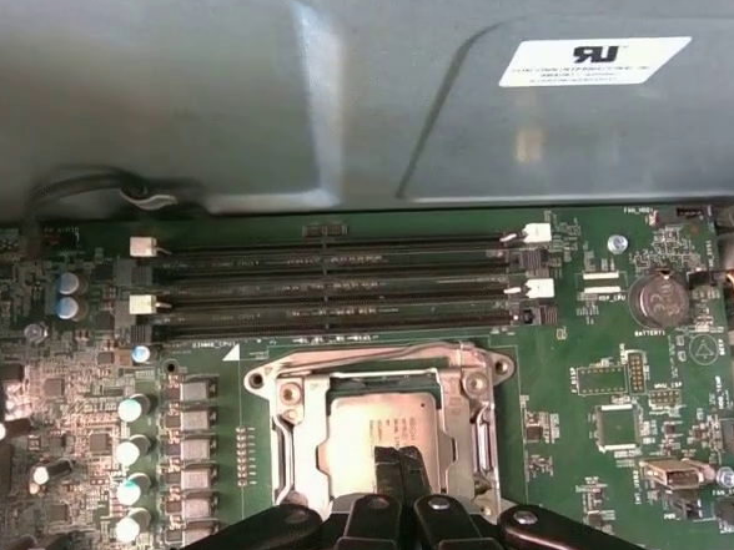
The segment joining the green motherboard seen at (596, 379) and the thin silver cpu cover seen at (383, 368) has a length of 84 mm.
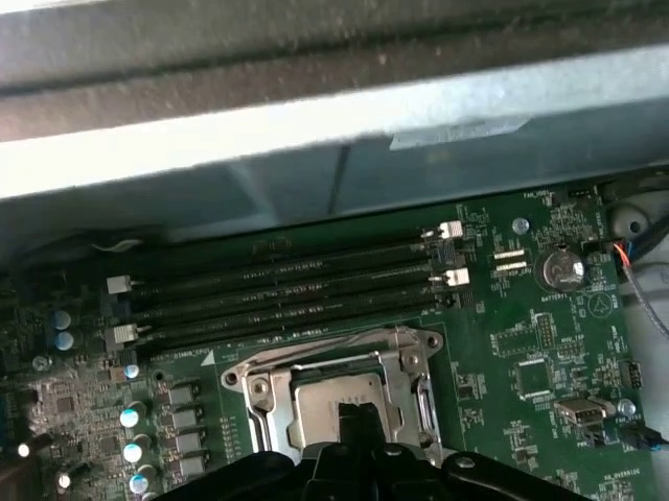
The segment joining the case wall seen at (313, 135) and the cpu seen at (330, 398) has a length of 157 mm.
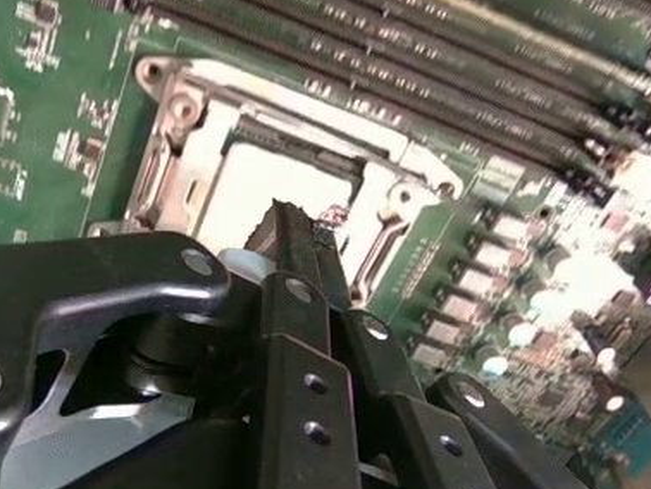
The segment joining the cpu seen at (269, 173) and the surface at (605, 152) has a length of 93 mm.
